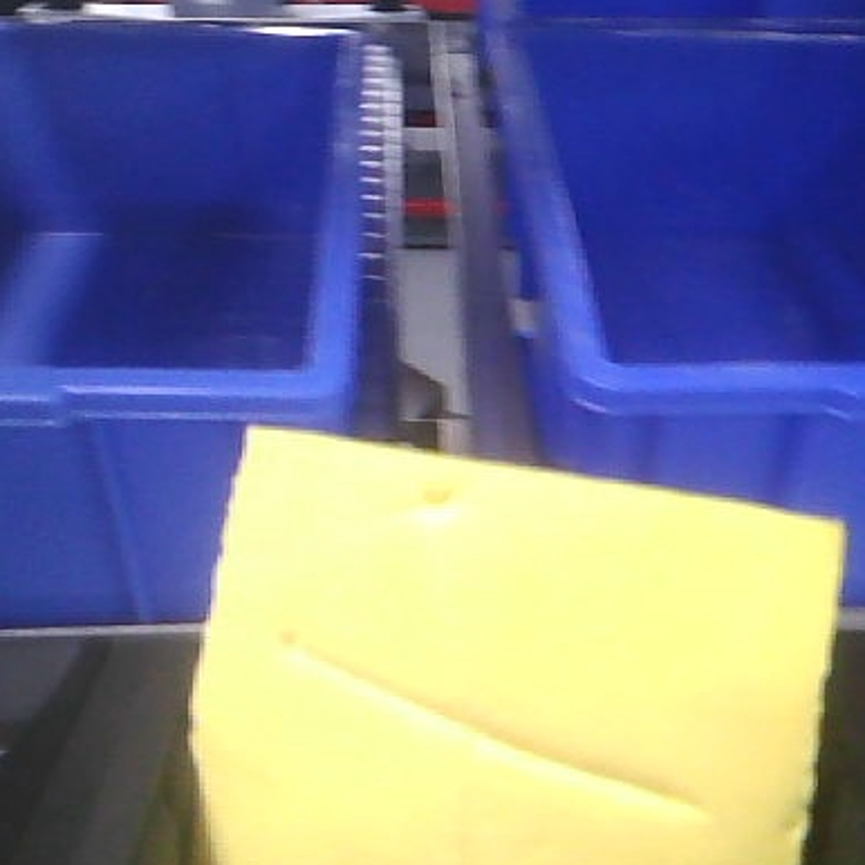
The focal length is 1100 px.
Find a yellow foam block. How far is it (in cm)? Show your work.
Position in the image: (512, 713)
Edge pixels: (196, 701), (812, 778)
Size in pixels = √((812 − 196)² + (778 − 701)²) = 621 px
Real size ≈ 5.2 cm
Depth = focal length × real size ÷ size in pixels = 1100 × 5.2 ÷ 621 = 9.2 cm
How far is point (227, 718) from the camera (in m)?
0.09
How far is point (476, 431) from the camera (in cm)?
64.6
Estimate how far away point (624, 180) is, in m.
0.89
